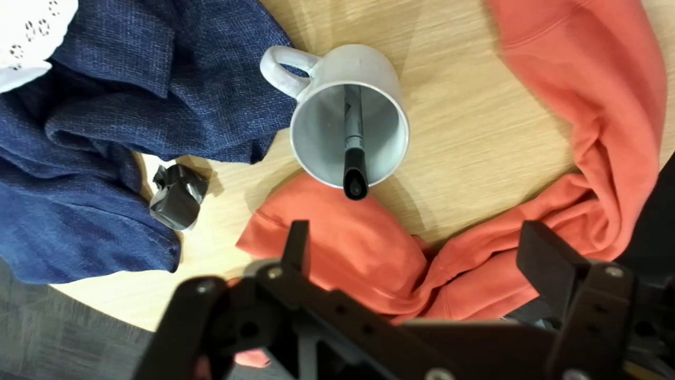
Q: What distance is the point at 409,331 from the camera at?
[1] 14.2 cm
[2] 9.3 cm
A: 2
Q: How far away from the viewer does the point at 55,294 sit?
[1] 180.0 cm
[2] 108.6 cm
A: 1
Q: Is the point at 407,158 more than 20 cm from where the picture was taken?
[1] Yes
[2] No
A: 1
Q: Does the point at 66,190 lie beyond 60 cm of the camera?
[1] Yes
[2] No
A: 2
